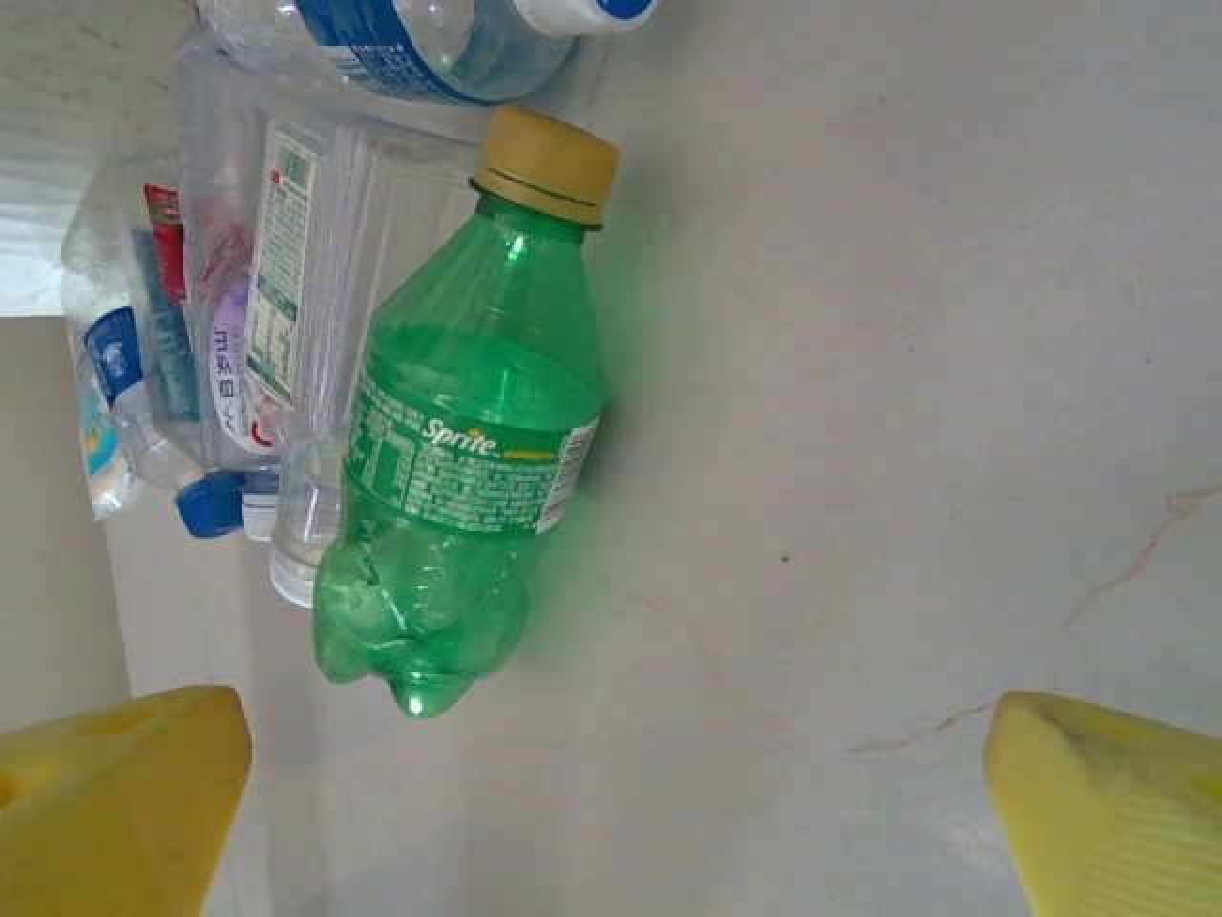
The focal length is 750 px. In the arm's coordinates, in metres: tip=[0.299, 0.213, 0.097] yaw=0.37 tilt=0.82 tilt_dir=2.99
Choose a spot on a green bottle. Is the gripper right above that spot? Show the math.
Green bottle: pixel (468, 480)
Going straight down, the gripper lands at: (897, 593)
Gap right in the picture ≈ -0.078 m
Gap up in the picture ≈ 0.022 m
Picture right, in the arm's axes = (cos(yaw), sin(yaw)) = (cos(0.37), sin(0.37)) = (0.932, 0.362)
Picture up, in the arm's axes = (-sin(yaw), cos(yaw)) = (-0.362, 0.932)
Move = gap right · picture right + gap up · picture up = -0.078 · (0.932, 0.362) + 0.022 · (-0.362, 0.932) = (-0.081, -0.008) m
Goal = tip + move = (0.299, 0.213) + (-0.081, -0.008) = (0.218, 0.205) m
Distance to move = √((-0.081)² + (-0.008)²) = 0.081 m
Lined up (within 0.02 m)? 0.081 ≥ 0.02, so no
